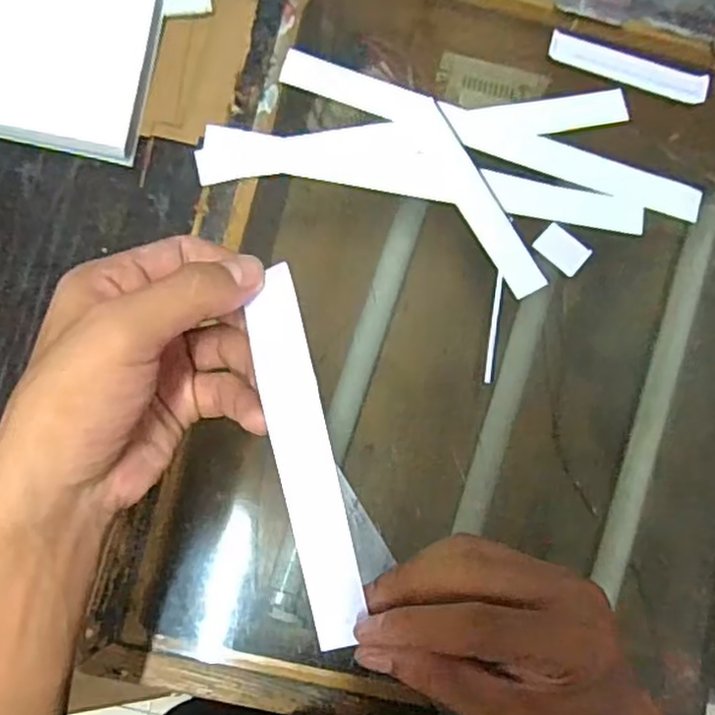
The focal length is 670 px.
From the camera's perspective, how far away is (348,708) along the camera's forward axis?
1.314 ft

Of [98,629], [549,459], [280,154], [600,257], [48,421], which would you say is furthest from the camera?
[600,257]

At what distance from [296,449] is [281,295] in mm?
63

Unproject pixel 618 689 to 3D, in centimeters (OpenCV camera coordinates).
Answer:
(10.6, 13.5, 25.1)

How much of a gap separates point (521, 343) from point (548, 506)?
0.468 ft

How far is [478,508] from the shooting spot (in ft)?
1.775

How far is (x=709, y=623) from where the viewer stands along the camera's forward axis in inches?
21.98

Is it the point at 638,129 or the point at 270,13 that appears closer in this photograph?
the point at 270,13

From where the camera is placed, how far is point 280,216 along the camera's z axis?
64.4 cm

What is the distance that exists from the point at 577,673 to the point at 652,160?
23.62 inches

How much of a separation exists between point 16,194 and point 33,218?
28mm

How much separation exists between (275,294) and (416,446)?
1.110 feet

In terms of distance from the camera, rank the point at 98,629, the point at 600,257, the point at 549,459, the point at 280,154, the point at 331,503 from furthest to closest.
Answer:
the point at 600,257 → the point at 549,459 → the point at 280,154 → the point at 98,629 → the point at 331,503

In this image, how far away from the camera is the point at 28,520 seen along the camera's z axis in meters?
0.234

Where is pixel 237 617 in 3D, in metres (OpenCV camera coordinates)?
(-0.080, 0.173, 0.415)

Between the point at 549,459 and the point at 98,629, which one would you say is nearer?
the point at 98,629

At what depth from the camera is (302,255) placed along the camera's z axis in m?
0.630

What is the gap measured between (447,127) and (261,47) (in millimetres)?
150

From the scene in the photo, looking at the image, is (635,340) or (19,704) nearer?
(19,704)

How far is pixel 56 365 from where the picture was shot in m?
0.233

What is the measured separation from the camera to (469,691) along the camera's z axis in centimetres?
25.2

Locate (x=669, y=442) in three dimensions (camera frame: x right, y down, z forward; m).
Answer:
(0.284, 0.083, 0.612)

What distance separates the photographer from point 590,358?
0.642m
